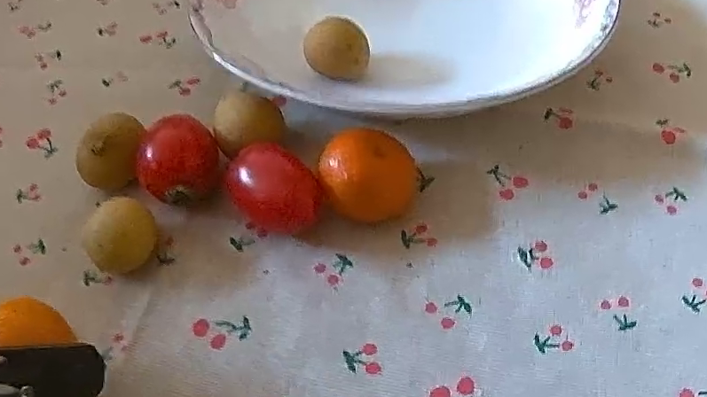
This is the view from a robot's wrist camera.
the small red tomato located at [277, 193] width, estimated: 3.5 cm
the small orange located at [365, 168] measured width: 3.3 cm
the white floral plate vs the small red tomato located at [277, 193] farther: the white floral plate
